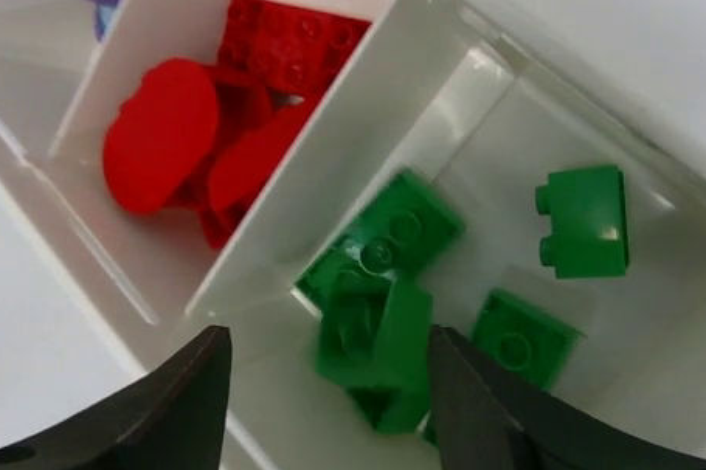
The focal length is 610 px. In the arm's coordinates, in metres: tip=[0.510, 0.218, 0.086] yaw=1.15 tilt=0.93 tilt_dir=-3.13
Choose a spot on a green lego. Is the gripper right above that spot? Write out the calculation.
Green lego: at (377, 321)
Where the gripper would land: (412, 315)
Gap right in the picture ≈ -0.013 m
Gap up in the picture ≈ -0.003 m
Picture right, in the arm's axes = (cos(yaw), sin(yaw)) = (cos(1.15), sin(1.15)) = (0.408, 0.913)
Picture up, in the arm's axes = (-sin(yaw), cos(yaw)) = (-0.913, 0.408)
Move = gap right × picture right + gap up × picture up = -0.013 × (0.408, 0.913) + (-0.003) × (-0.913, 0.408) = (-0.003, -0.013) m
New position = tip + move = (0.510, 0.218) + (-0.003, -0.013) = (0.507, 0.205) m
Distance to move = √((-0.003)² + (-0.013)²) = 0.013 m
Lined up (within 0.02 m)? 0.013 < 0.02, so yes
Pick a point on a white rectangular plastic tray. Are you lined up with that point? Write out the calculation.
White rectangular plastic tray: at (702, 349)
Where the gripper would land: (412, 315)
Gap right in the picture ≈ 0.083 m
Gap up in the picture ≈ -0.010 m
Picture right, in the arm's axes = (cos(yaw), sin(yaw)) = (cos(1.15), sin(1.15)) = (0.408, 0.913)
Picture up, in the arm's axes = (-sin(yaw), cos(yaw)) = (-0.913, 0.408)
Move = gap right × picture right + gap up × picture up = 0.083 × (0.408, 0.913) + (-0.010) × (-0.913, 0.408) = (0.043, 0.072) m
New position = tip + move = (0.510, 0.218) + (0.043, 0.072) = (0.553, 0.290) m
Distance to move = √(0.043² + 0.072²) = 0.084 m
Lined up (within 0.02 m)? 0.084 ≥ 0.02, so no
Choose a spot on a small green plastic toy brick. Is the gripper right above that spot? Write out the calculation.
Small green plastic toy brick: at (584, 247)
Where the gripper would land: (412, 315)
Gap right in the picture ≈ 0.052 m
Gap up in the picture ≈ 0.022 m
Picture right, in the arm's axes = (cos(yaw), sin(yaw)) = (cos(1.15), sin(1.15)) = (0.408, 0.913)
Picture up, in the arm's axes = (-sin(yaw), cos(yaw)) = (-0.913, 0.408)
Move = gap right × picture right + gap up × picture up = 0.052 × (0.408, 0.913) + 0.022 × (-0.913, 0.408) = (0.001, 0.056) m
New position = tip + move = (0.510, 0.218) + (0.001, 0.056) = (0.511, 0.274) m
Distance to move = √(0.001² + 0.056²) = 0.056 m
Lined up (within 0.02 m)? 0.056 ≥ 0.02, so no
